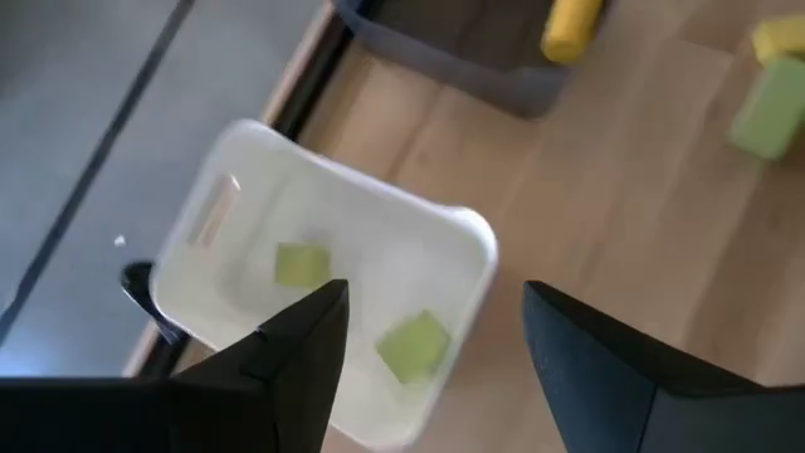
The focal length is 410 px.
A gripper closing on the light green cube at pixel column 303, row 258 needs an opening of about 40 mm.
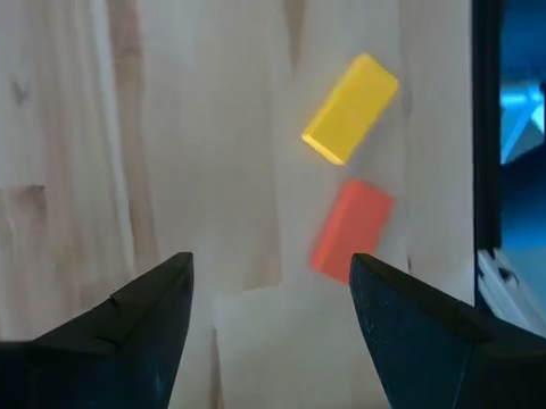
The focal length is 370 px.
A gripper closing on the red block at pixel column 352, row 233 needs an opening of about 34 mm.
